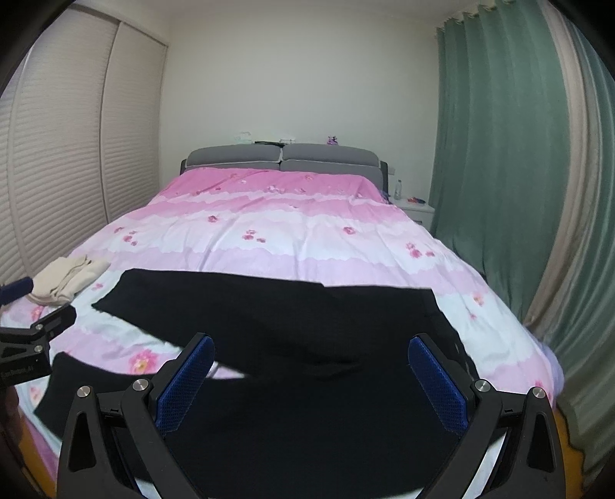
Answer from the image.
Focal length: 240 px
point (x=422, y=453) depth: 0.23 m
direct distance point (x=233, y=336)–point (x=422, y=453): 0.39 m
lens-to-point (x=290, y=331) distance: 0.42 m
